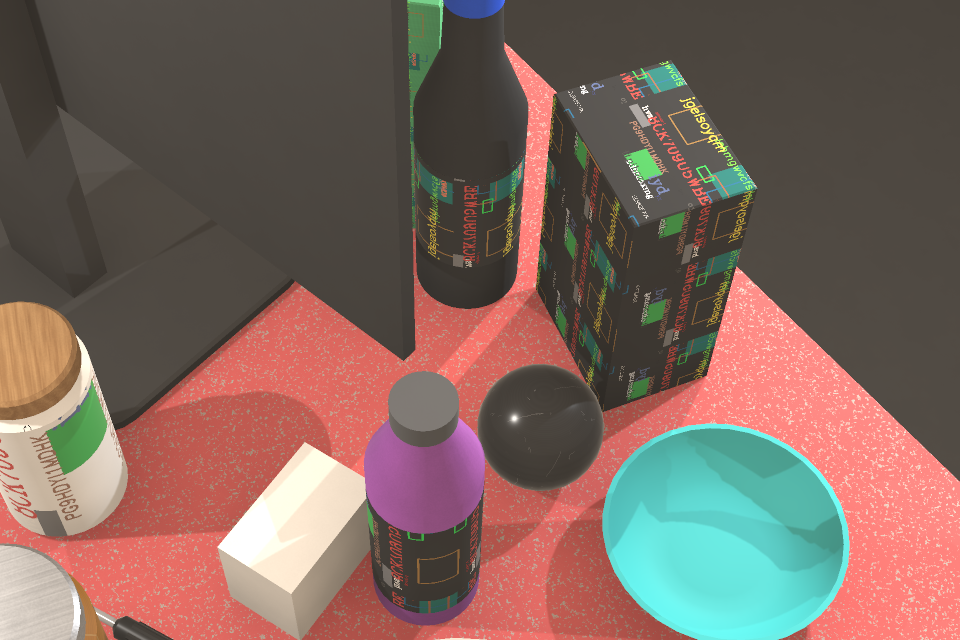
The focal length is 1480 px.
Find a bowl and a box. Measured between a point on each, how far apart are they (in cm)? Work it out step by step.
Bowl: pixel (725, 533), depth ≈ 77.9 cm
Box: pixel (639, 231), depth ≈ 69.4 cm
Offset across the image ≈ 16.3 cm
Depth offset = 77.9 − 69.4 = 8.5 cm
Straight-line distance = √(offset across the image² + depth offset²) = √(16.3² + 8.5²) = 18.4 cm
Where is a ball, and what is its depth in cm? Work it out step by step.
Location: (540, 427)
Edges: (540, 364), (540, 490)
Apparent span = 490 − 364 = 126 px
Physical span ≈ 6.5 cm
Depth = focal length × physical span / apparent span = 1480 × 6.5 / 126 = 76.3 cm
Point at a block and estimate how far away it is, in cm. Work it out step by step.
Location: (298, 541)
Edges: (248, 607), (352, 471)
Apparent span = √((352 − 248)² + (607 − 471)²) = 171 px
Physical span ≈ 8.7 cm
Depth = focal length × physical span / apparent span = 1480 × 8.7 / 171 = 75.3 cm
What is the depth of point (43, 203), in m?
0.781
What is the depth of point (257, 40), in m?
0.567
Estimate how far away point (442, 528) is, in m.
0.665
